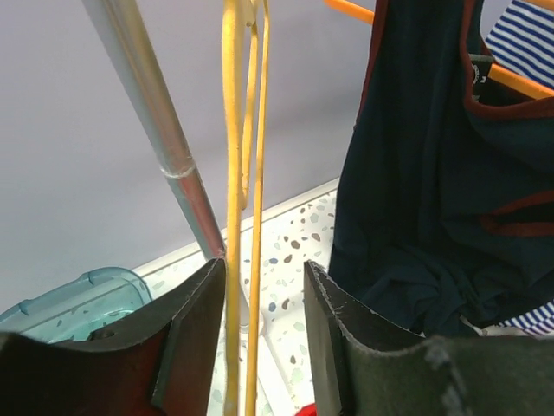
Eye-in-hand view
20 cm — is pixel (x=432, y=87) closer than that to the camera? no
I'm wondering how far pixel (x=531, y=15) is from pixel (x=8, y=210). 68.3 cm
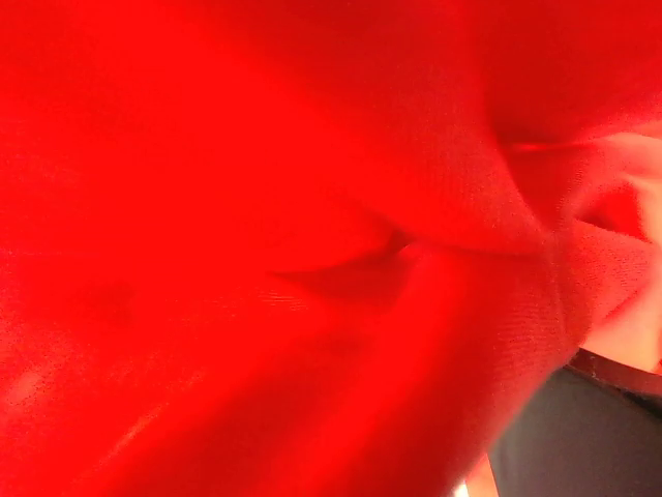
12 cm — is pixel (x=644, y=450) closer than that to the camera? yes
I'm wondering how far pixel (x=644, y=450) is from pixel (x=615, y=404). 0.7 cm
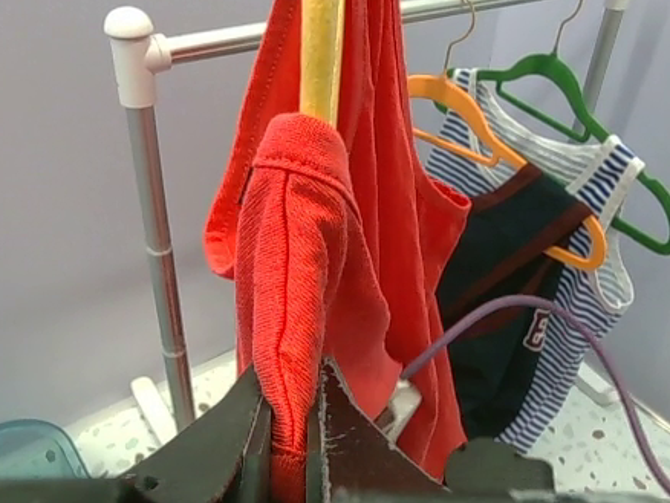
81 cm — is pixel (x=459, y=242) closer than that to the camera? yes
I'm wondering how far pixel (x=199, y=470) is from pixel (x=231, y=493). 1.1 cm
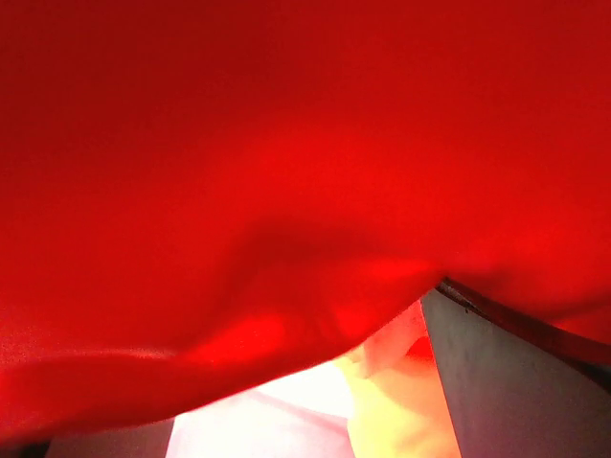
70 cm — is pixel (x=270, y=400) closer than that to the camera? yes
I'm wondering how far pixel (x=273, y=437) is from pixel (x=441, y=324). 26.0 cm
